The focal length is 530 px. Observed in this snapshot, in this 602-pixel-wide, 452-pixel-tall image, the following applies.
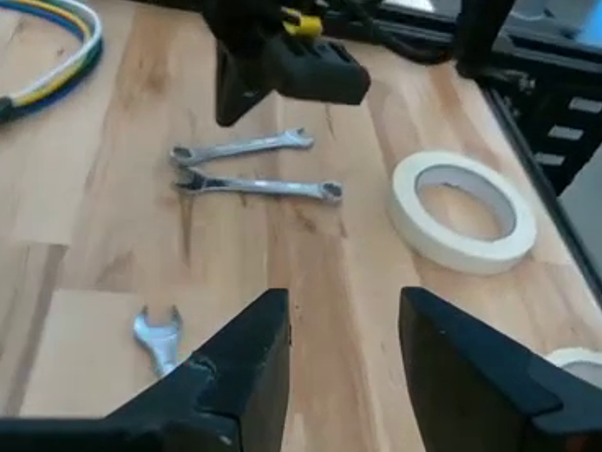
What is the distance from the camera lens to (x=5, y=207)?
0.316 meters

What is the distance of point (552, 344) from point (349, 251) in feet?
0.472

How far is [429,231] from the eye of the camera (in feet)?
1.193

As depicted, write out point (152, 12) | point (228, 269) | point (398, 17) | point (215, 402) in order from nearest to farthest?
point (215, 402), point (228, 269), point (152, 12), point (398, 17)

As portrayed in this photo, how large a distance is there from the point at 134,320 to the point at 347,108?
28.2 centimetres

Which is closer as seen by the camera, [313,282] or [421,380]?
[421,380]

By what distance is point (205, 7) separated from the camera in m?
0.325

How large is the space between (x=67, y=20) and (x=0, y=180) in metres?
0.206

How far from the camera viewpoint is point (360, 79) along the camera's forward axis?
0.279 meters

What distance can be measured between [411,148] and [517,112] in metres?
0.262

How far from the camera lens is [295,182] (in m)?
0.395

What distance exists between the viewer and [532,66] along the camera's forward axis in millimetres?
609

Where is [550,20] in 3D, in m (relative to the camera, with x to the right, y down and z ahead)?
(1.483, -1.222, 3.129)

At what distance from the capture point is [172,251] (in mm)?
324

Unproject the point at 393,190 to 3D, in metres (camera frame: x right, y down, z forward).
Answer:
(0.067, -0.026, 0.388)

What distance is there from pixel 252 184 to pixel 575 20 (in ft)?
11.618

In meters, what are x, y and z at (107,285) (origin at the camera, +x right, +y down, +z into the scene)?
(-0.109, 0.033, 0.297)

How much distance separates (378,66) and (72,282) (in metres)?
0.385

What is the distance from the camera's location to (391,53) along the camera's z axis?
57.6 centimetres

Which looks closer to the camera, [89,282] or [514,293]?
[89,282]

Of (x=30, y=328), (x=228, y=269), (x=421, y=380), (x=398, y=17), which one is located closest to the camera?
(x=421, y=380)

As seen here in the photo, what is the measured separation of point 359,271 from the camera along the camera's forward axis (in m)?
0.349

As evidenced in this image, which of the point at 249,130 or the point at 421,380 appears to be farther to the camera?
the point at 249,130
